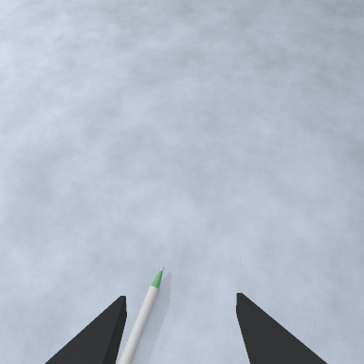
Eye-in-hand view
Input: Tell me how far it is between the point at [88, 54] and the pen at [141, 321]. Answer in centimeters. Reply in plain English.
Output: The distance of the point at [88, 54] from the pen at [141, 321] is about 33.2 cm.
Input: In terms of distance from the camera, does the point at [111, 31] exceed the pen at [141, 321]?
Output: yes
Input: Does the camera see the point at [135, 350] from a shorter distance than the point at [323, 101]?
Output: yes
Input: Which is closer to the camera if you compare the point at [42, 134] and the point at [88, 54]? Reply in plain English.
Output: The nearer to the camera, of the point at [42, 134] and the point at [88, 54], is the point at [42, 134].
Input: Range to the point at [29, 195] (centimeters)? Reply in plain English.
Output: The depth of the point at [29, 195] is 26.2 cm.
